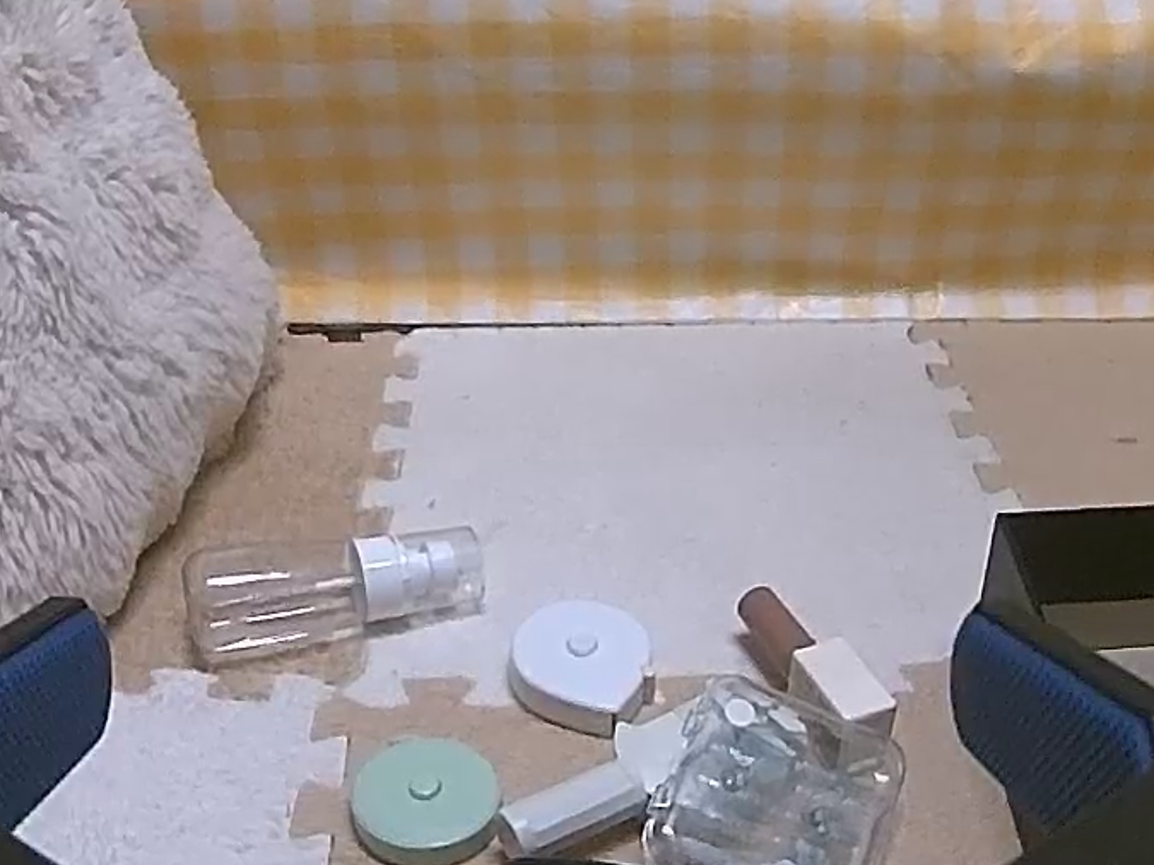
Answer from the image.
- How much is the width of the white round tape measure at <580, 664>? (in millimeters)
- ~52 mm
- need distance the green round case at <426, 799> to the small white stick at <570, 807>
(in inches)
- ~1.9 in
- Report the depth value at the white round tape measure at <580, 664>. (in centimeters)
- ~44.2 cm
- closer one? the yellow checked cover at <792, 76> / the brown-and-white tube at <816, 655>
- the brown-and-white tube
